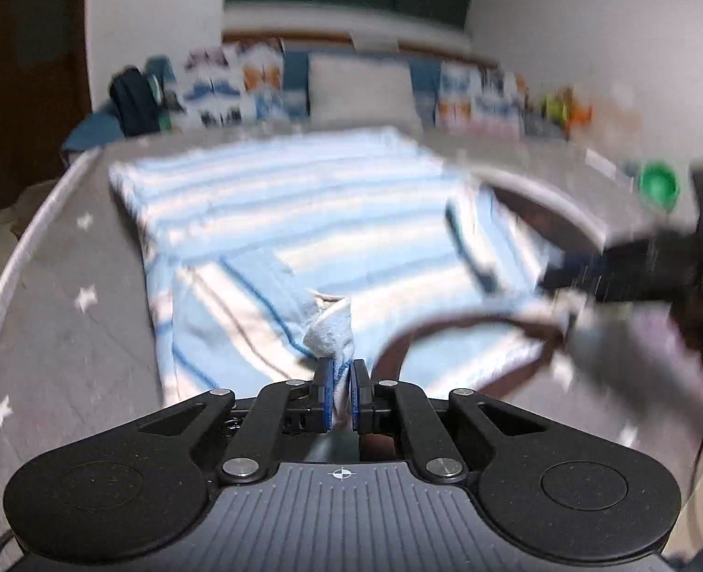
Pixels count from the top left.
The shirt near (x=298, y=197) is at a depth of 33 cm.
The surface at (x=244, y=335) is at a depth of 20 cm.
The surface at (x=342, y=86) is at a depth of 160 cm.
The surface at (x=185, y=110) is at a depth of 131 cm.
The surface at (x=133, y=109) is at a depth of 96 cm.
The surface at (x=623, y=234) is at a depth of 42 cm.
